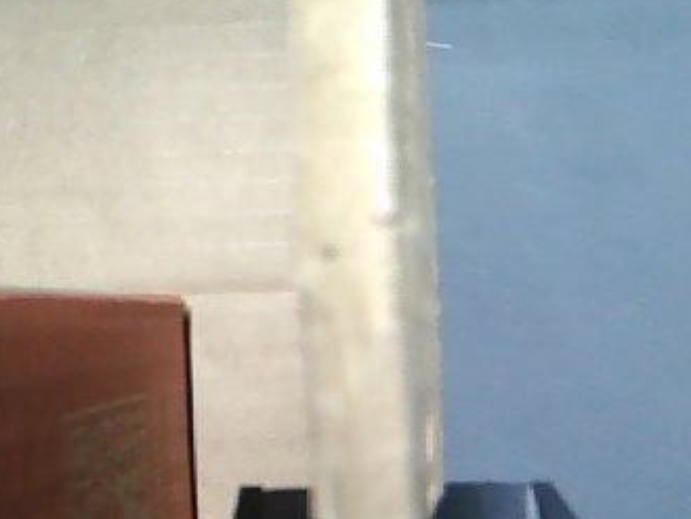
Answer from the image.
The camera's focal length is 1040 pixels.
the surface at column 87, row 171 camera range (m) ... 0.283
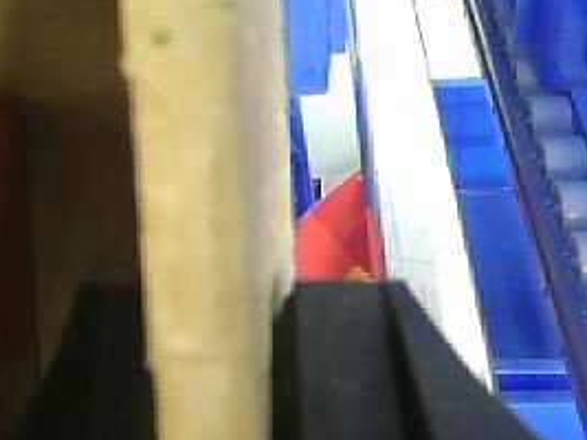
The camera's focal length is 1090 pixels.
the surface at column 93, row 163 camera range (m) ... 0.265
